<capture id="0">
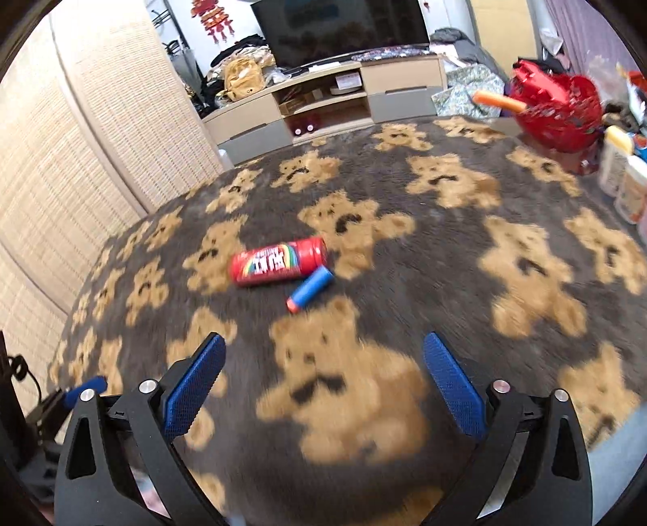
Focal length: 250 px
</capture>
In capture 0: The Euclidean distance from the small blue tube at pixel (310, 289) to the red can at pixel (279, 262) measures 0.039m.
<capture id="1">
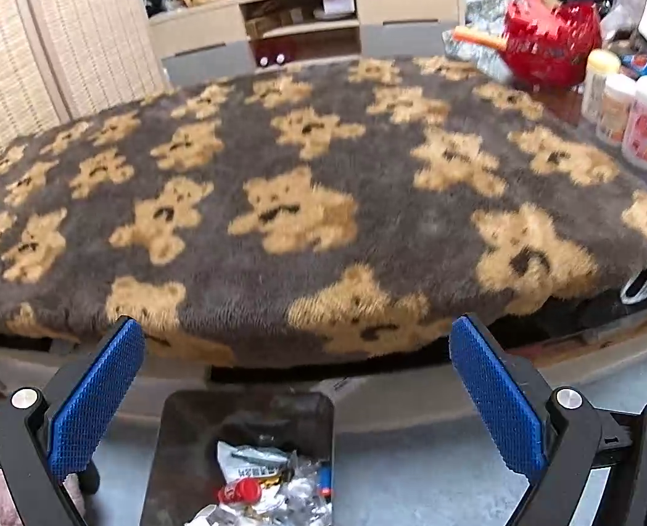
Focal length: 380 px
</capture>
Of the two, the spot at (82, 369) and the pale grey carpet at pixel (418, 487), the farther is the pale grey carpet at pixel (418, 487).
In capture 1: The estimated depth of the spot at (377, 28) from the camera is 1.413m.
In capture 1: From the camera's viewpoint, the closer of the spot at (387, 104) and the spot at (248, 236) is the spot at (248, 236).
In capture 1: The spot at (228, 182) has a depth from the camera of 0.398m.
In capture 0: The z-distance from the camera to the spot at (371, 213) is 0.256m.
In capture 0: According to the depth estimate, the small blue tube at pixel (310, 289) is 0.202m from the camera.
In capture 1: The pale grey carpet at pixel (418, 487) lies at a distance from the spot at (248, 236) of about 0.465m.
